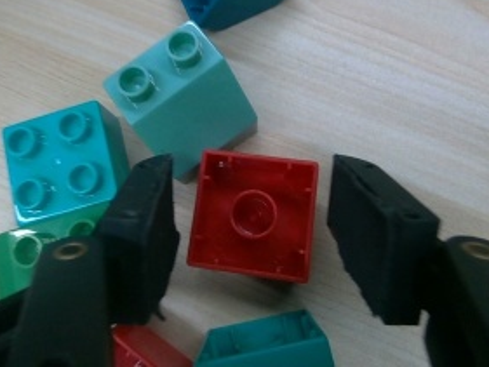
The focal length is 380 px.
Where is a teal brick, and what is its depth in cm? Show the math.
Location: (176, 93)
Opposite edges: (137, 135), (231, 68)
Size in pixels = sqrt((231 - 137)^2 + (135 - 68)^2) = 115 px
True size: about 3.2 cm
Depth = focal length * true size / size in pixels = 380 * 3.2 / 115 = 10.6 cm
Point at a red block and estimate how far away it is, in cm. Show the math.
Location: (254, 200)
Opposite edges: (247, 273), (260, 157)
Size in pixels = sqrt((260 - 247)^2 + (273 - 157)^2) = 117 px
True size: about 3.2 cm
Depth = focal length * true size / size in pixels = 380 * 3.2 / 117 = 10.4 cm
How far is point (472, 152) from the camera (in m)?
0.12
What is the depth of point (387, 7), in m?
0.13
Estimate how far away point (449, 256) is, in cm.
6.2
